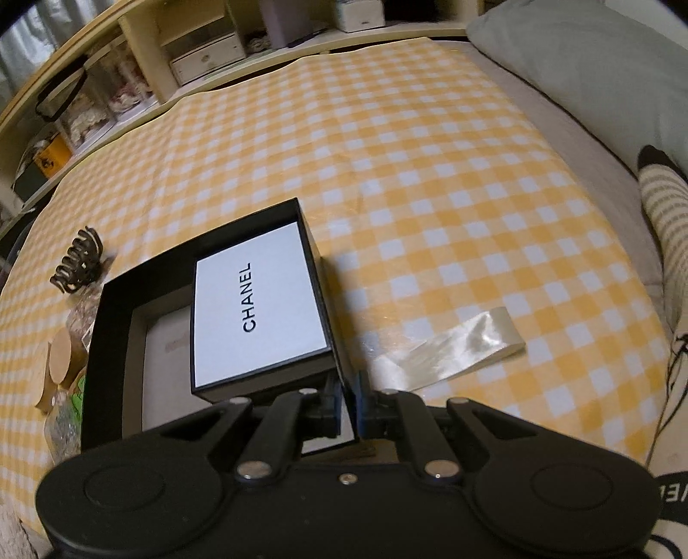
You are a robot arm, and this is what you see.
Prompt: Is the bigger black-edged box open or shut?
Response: Open, with no lid on

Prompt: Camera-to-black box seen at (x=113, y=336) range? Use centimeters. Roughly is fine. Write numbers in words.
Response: Twenty centimetres.

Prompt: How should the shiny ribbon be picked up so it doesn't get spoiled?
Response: Pinch it gently by one edge and lift it slowly so the satin doesn't crease or snag.

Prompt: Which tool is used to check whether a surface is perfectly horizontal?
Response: A spirit level

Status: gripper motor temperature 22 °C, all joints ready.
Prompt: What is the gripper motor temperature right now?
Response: 22 °C

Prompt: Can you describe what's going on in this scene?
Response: A checked yellow and white cloth is spread out with a CHANEL box sitting in a larger open box, next to a loose cream ribbon. A dark hair claw clip and a few small items lie off to the left, and shelves with containers run along the back. The dark gripper shows at the bottom of the view.

